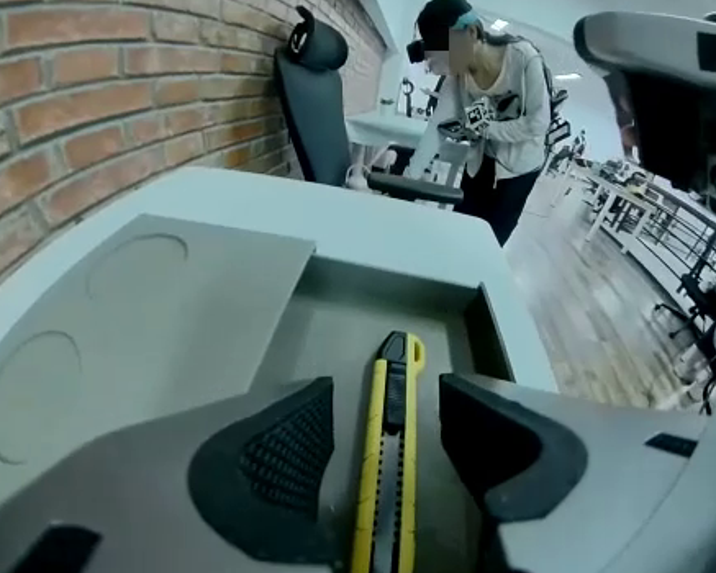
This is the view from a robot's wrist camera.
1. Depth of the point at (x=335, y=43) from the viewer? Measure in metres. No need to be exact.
I'd say 0.55 m.
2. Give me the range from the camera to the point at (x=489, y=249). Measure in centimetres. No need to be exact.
31 cm or so.
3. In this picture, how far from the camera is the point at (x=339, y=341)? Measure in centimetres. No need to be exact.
I'd estimate 17 cm.
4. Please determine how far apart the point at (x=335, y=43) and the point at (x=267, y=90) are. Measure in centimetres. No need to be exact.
Somewhere around 26 cm.
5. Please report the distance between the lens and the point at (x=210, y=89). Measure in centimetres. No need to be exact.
39 cm.
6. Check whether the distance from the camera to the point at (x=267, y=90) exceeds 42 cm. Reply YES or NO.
YES
